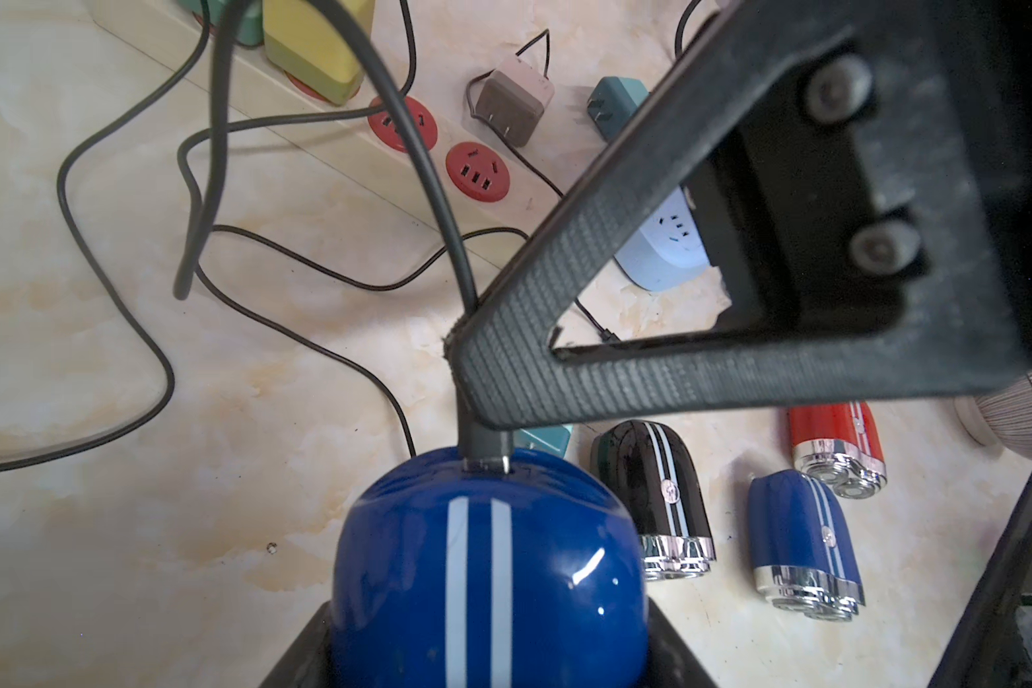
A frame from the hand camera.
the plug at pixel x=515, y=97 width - 41 millimeters
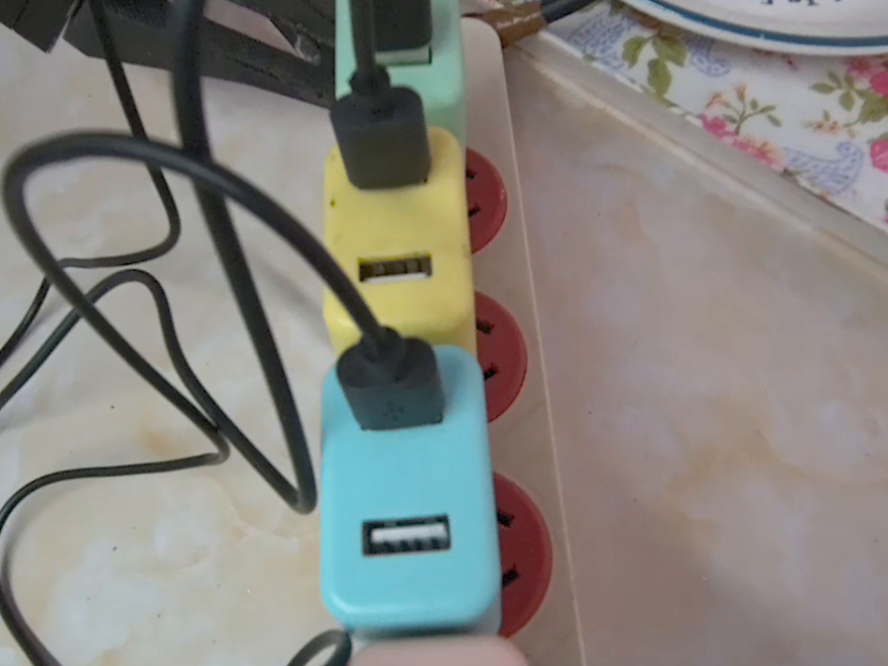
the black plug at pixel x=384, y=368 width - 14 millimeters
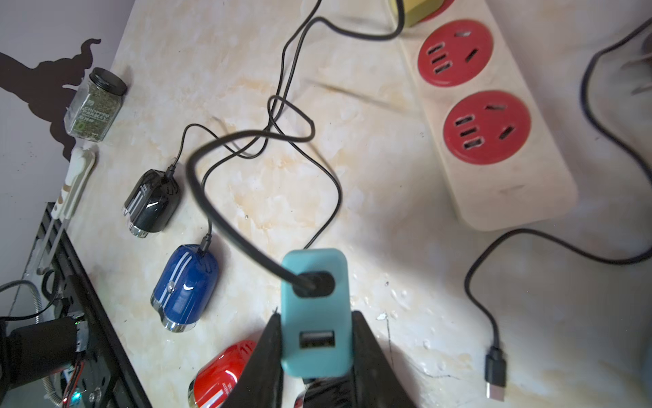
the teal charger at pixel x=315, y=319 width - 26 millimeters
